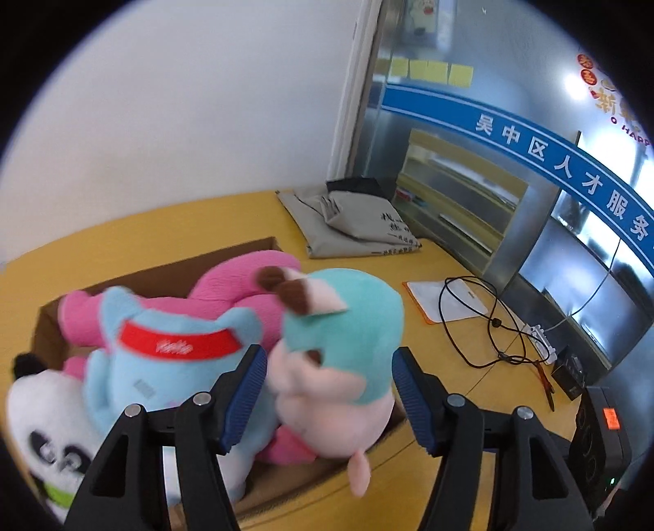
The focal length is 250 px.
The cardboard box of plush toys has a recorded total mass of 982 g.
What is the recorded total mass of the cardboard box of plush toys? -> 982 g
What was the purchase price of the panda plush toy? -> The price of the panda plush toy cannot be determined from the photo.
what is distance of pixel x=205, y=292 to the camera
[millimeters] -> Approximately 254 mm.
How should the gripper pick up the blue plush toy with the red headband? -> It should close gently around the soft body of the toy and lift it slowly, so that neighbouring toys are not pulled along.
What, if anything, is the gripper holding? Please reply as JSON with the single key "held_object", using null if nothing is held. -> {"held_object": null}
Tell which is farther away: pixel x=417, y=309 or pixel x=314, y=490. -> Pixel x=417, y=309.
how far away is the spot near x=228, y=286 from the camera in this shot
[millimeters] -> Approximately 264 mm.
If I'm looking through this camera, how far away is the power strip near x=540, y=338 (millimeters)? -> Approximately 421 mm.
